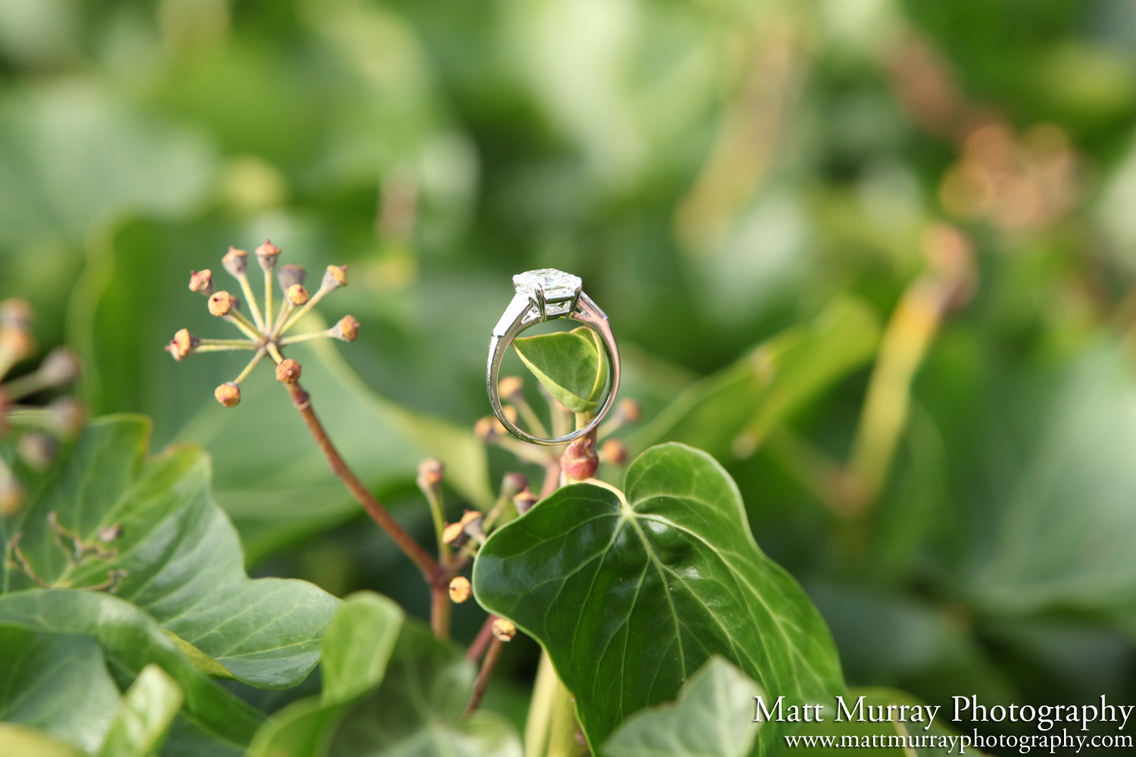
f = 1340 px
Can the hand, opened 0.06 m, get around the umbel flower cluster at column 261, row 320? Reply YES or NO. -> YES
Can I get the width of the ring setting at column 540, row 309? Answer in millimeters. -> It's about 17 mm across.
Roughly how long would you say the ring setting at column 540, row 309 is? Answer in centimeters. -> Best guess, 2.5 cm.
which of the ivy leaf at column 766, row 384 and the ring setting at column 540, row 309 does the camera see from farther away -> It would be the ivy leaf.
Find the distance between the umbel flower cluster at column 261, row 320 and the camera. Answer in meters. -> Estimated at 0.184 m.
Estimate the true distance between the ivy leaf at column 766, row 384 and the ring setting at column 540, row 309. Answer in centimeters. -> Somewhere around 7.3 cm.
